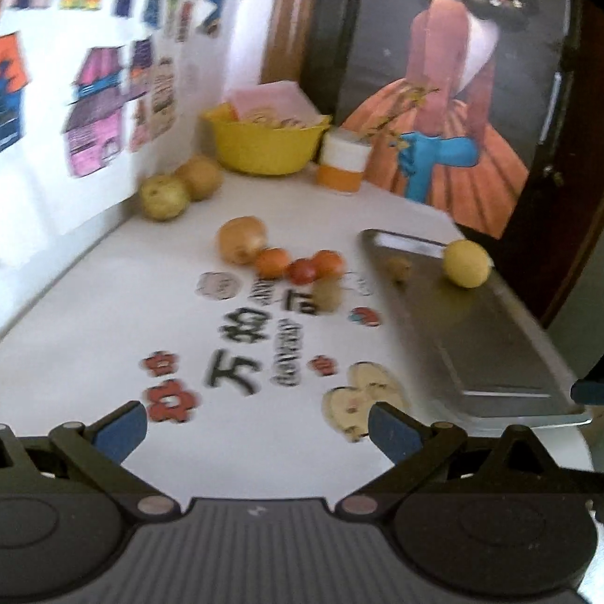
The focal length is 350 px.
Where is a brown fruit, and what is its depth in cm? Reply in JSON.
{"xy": [243, 237], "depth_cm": 29.5}
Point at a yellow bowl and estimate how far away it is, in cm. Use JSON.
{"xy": [250, 148], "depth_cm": 48.0}
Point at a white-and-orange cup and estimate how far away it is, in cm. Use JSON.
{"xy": [344, 157], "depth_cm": 50.0}
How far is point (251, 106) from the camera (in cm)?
46.2
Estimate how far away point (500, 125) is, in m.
0.654
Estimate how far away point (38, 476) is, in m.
0.060
